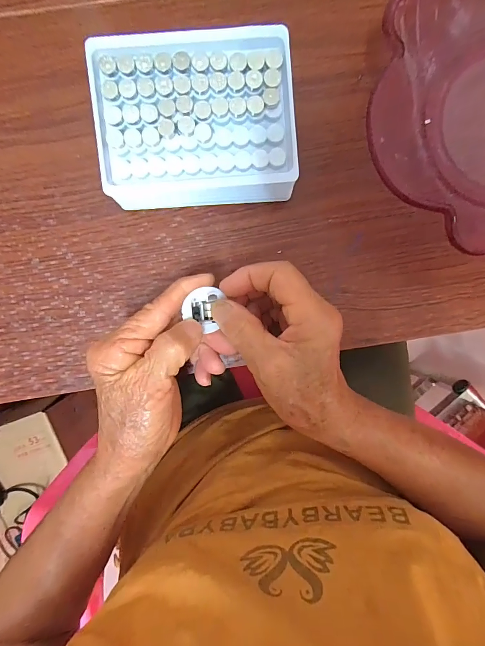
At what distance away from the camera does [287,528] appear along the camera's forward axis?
0.222 metres

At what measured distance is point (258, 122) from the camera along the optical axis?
22.3cm

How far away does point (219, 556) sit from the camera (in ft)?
0.680

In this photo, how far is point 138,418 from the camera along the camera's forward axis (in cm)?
19.9

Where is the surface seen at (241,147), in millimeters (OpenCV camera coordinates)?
(-1, -118, 226)

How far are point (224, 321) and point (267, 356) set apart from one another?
4.2 cm

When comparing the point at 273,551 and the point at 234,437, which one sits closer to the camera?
the point at 273,551

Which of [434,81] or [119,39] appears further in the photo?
[434,81]

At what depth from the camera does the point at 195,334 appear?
0.220 meters

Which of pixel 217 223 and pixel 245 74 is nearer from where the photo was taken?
pixel 245 74

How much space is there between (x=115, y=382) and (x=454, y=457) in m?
0.241

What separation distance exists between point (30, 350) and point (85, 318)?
5.4 centimetres

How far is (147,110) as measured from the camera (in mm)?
218

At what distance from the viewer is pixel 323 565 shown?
0.195 meters

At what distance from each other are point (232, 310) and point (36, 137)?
8.07 inches

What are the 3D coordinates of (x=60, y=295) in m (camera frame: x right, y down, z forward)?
(-0.146, -0.022, 0.268)

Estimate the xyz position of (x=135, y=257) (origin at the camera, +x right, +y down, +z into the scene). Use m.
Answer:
(-0.086, -0.053, 0.268)

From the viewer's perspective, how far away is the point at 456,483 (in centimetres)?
23.6

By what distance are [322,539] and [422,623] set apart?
61 millimetres

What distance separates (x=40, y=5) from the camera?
0.821ft

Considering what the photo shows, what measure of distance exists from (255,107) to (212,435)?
28.1cm
